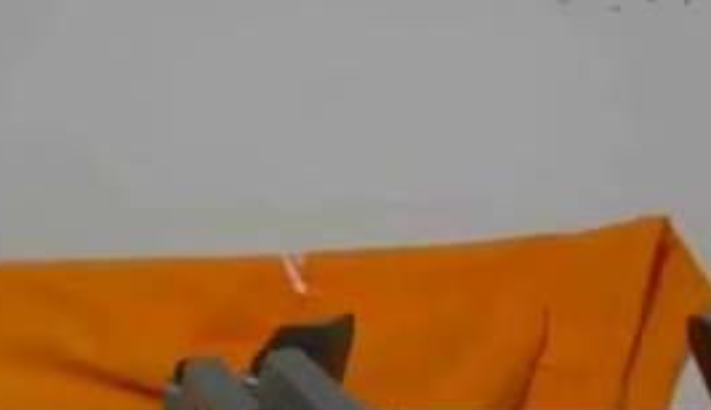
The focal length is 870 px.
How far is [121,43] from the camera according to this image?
54.6 centimetres

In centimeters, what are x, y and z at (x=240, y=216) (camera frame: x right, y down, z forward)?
(-5.2, 0.5, 42.0)

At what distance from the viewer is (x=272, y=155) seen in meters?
0.445

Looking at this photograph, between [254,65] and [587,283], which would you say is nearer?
[587,283]

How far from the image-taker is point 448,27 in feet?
1.585

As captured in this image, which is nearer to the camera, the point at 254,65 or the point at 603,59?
the point at 603,59

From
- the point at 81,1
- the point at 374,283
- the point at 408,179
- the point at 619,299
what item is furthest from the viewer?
the point at 81,1

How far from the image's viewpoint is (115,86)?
1.694ft

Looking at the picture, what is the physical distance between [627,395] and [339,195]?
0.544 feet

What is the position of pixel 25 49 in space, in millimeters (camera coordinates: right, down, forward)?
(-202, -98, 566)

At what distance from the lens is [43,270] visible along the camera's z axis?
42.5cm

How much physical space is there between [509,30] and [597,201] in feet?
0.445

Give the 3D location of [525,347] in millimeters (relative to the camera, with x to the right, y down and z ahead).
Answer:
(65, 54, 330)

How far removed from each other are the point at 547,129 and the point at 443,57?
8.4cm

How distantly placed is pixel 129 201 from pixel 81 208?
0.97 inches

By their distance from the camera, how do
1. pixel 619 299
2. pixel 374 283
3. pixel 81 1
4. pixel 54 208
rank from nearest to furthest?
pixel 619 299 → pixel 374 283 → pixel 54 208 → pixel 81 1

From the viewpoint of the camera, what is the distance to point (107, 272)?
0.413m

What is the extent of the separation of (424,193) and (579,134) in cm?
7.9

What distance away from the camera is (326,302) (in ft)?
1.222

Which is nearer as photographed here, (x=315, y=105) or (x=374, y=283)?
(x=374, y=283)

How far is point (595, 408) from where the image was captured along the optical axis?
12.12 inches

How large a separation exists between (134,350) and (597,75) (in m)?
0.250

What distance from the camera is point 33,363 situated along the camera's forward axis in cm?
38.7
